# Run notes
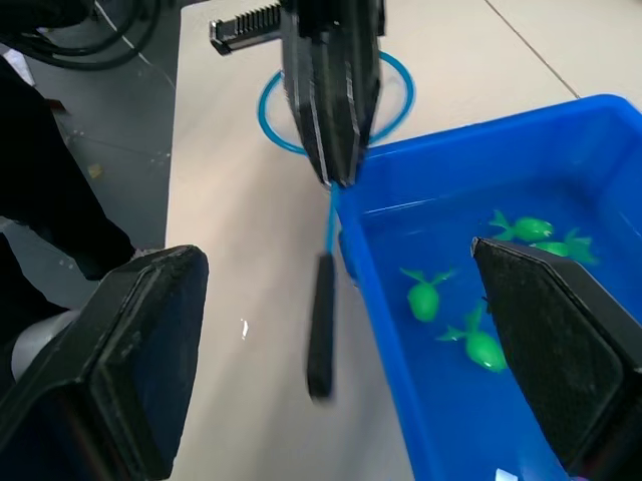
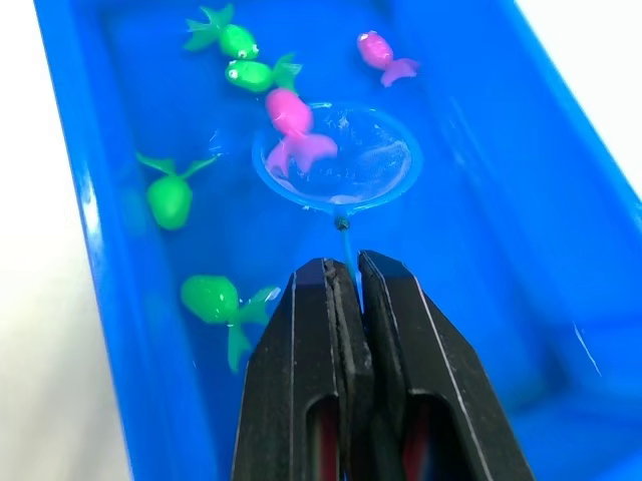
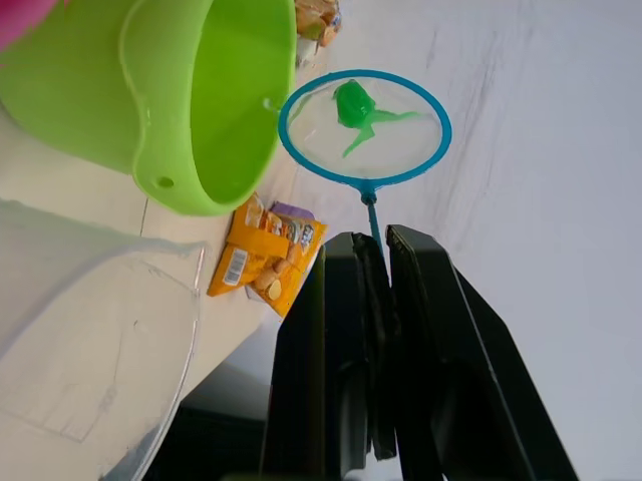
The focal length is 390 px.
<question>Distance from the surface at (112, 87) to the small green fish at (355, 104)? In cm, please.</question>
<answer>Just about 10.7 cm.</answer>
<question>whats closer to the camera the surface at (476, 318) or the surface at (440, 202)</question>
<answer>The surface at (476, 318) is closer.</answer>
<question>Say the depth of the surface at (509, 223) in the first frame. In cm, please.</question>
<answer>About 28.0 cm.</answer>
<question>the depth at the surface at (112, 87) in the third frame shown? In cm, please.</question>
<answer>Maybe 12.9 cm.</answer>
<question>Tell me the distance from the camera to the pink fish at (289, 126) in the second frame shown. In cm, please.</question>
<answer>It's roughly 18.4 cm from the lens.</answer>
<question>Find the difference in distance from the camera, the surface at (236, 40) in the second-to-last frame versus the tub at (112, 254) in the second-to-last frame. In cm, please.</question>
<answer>Looks like 9.1 cm.</answer>
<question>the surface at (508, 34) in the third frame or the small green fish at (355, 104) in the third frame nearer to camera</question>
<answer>It's the small green fish at (355, 104) in the third frame.</answer>
